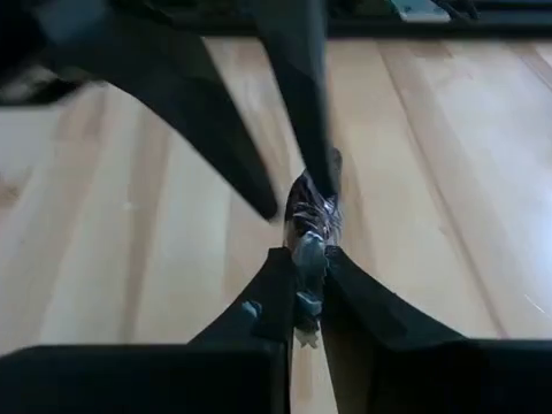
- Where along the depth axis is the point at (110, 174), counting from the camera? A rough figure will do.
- ~25cm.
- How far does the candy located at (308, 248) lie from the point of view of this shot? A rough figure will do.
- ~10cm.
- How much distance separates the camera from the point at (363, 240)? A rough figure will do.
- ~22cm.
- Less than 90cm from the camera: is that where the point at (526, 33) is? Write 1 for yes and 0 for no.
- 1
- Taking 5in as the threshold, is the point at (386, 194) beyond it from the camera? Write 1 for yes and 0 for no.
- 1
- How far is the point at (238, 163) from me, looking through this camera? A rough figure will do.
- ~11cm.
